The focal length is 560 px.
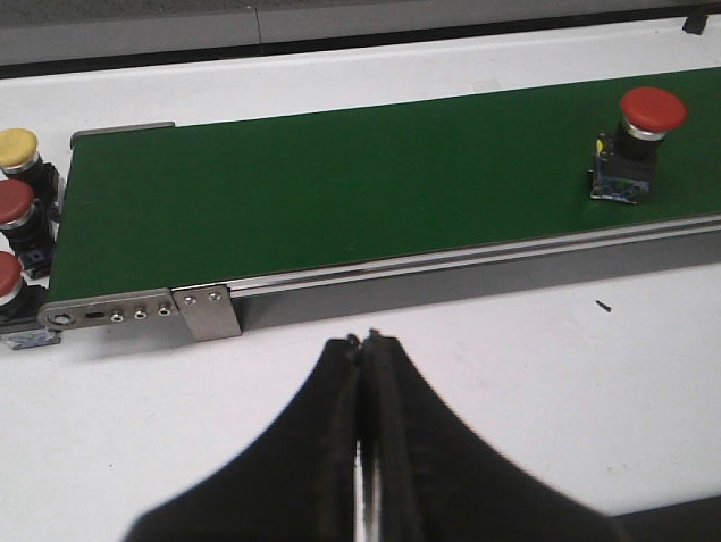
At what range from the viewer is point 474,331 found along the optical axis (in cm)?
41.5

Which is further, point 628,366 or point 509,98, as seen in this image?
point 509,98

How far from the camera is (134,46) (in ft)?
1.855

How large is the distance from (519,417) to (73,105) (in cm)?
49.3

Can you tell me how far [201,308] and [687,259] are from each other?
0.377m

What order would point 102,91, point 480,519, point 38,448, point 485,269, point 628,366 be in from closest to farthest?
point 480,519 → point 38,448 → point 628,366 → point 485,269 → point 102,91

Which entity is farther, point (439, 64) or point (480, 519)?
point (439, 64)

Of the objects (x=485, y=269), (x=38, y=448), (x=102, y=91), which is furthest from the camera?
(x=102, y=91)

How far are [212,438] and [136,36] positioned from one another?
1.352 ft

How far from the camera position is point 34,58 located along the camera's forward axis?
1.841ft

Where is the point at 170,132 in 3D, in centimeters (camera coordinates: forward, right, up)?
(42.7, -14.6, 10.7)

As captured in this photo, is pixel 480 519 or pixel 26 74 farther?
pixel 26 74

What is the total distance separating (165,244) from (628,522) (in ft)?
1.096

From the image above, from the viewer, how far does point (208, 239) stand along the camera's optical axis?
37.2 centimetres

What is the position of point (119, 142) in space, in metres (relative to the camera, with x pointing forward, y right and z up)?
(0.420, -0.182, 0.097)

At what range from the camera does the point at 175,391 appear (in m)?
0.388

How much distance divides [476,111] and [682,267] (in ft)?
0.673

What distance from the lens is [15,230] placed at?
390 mm

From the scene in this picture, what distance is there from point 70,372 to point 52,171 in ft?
0.551

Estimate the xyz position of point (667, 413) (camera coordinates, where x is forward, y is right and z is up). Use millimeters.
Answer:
(381, 206, -95)

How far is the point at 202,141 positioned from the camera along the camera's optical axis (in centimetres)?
42.3

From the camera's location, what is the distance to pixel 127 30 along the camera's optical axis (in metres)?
0.548

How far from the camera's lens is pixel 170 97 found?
550mm
